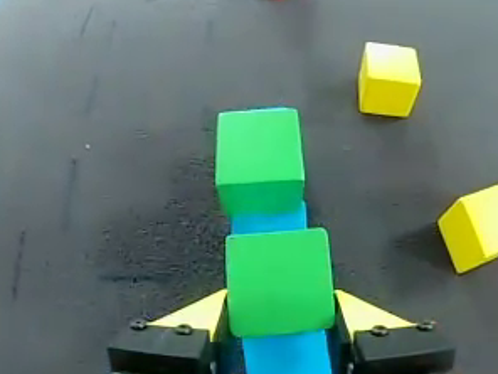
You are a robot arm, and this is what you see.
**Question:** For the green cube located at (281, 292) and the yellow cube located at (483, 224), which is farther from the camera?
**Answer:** the yellow cube

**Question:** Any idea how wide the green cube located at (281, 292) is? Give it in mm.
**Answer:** 30 mm

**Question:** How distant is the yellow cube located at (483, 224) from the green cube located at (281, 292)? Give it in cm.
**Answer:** 10.0 cm

